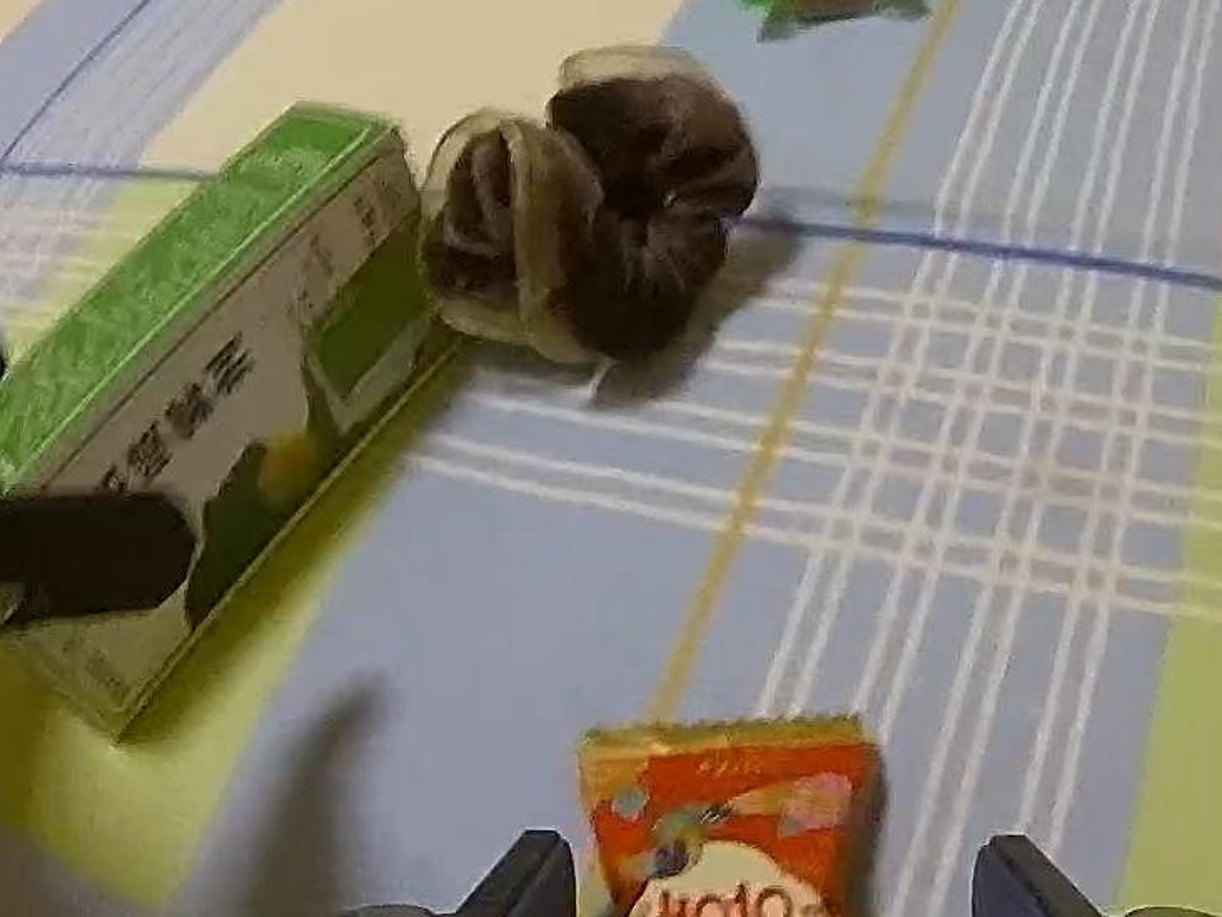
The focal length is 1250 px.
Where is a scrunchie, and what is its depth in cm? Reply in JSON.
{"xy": [576, 233], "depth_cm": 21.6}
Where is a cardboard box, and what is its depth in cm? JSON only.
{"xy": [234, 361], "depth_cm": 20.5}
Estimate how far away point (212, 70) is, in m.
0.341
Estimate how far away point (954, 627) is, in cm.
20.2
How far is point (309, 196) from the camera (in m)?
0.207
